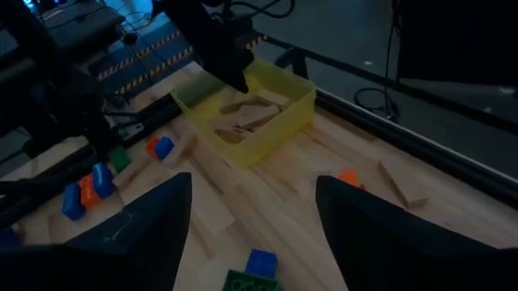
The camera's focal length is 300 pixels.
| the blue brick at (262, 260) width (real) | 3.5 centimeters |
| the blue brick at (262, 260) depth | 36.3 centimeters |
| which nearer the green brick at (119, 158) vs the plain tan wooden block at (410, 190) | The plain tan wooden block |
